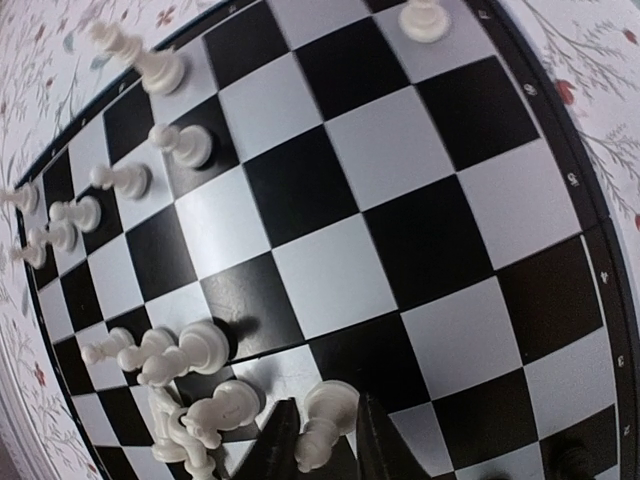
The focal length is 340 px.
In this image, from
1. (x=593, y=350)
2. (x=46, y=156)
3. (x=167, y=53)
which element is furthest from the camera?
(x=46, y=156)

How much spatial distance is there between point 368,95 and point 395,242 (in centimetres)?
4.7

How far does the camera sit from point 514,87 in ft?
0.295

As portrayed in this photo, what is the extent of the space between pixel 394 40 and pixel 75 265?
0.566 ft

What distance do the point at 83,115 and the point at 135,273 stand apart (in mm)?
92

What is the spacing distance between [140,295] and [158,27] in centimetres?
14.1

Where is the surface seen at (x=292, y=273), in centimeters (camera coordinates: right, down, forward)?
(-0.9, 1.1, 10.9)

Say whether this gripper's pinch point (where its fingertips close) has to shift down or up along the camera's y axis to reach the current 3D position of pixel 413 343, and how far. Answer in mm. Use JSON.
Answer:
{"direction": "up", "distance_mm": 20}

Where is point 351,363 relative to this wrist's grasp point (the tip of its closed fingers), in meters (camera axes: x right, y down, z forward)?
(0.008, -0.012, 0.010)

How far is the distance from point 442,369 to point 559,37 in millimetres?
135

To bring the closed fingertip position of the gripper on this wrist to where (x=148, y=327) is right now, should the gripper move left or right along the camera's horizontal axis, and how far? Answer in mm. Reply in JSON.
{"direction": "left", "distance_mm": 73}

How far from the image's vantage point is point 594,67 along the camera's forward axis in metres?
0.094

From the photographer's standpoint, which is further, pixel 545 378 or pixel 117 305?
pixel 117 305

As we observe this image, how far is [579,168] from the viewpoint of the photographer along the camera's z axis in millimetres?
85

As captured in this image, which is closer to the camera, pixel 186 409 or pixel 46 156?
pixel 186 409

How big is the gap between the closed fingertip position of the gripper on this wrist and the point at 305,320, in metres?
0.030

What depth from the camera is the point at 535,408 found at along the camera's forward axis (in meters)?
0.087

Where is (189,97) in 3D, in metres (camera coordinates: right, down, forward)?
(-0.052, -0.055, 0.120)

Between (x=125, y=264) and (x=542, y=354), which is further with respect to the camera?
(x=125, y=264)

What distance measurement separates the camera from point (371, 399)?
8.7cm

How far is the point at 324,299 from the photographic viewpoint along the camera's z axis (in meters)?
0.106

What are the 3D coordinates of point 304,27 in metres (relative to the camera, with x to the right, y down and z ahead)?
(-0.006, -0.076, 0.108)

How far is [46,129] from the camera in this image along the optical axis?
17.5cm

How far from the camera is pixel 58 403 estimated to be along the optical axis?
176 millimetres

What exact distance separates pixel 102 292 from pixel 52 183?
7.4 cm

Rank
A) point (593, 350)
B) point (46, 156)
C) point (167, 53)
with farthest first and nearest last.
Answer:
point (46, 156) > point (167, 53) > point (593, 350)

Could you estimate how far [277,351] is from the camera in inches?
4.35
